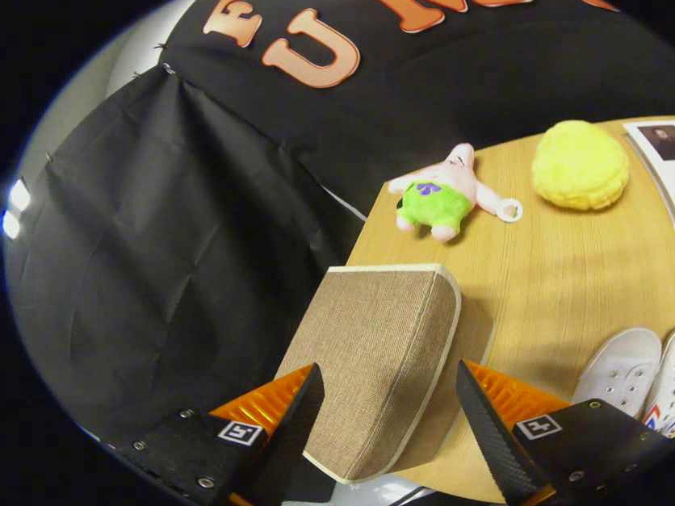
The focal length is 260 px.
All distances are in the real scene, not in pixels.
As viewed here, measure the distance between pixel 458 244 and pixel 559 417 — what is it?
461mm

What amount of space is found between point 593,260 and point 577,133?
24.5 cm

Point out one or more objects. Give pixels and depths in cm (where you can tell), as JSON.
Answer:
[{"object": "storage box", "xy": [381, 352]}, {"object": "wooden table", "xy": [575, 280], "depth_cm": 25.2}, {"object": "yellow knitted ball", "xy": [580, 165], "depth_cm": 23.5}]

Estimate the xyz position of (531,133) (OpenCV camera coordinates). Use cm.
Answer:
(51.3, -39.3, 51.4)

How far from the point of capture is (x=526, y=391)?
0.08 metres

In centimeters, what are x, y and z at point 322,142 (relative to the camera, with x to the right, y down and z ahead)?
(-7.4, -48.3, 93.8)

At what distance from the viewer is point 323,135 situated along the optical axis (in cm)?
90.5

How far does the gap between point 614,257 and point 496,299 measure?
20.3 cm

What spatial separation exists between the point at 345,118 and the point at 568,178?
2.411 feet

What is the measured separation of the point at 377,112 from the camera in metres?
0.72

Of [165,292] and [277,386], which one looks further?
[165,292]

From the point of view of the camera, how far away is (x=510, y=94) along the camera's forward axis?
440mm

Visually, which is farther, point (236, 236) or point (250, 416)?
point (236, 236)

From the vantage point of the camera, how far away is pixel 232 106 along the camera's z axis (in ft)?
2.93

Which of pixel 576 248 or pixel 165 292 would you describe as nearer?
pixel 576 248

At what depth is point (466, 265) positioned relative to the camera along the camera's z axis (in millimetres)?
428

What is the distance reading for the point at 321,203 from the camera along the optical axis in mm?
1114

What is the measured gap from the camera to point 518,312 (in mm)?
302
